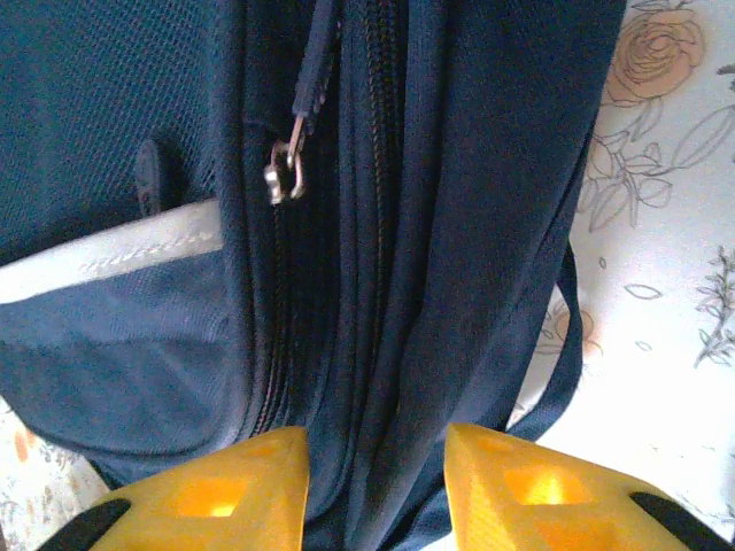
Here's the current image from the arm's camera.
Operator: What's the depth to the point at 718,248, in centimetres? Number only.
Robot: 13.0
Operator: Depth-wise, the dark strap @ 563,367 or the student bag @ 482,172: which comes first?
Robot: student bag
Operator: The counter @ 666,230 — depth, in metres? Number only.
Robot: 0.137
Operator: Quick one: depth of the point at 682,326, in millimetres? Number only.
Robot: 137
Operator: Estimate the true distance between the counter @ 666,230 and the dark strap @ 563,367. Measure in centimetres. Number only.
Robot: 5.5
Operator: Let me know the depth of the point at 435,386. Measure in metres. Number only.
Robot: 0.109
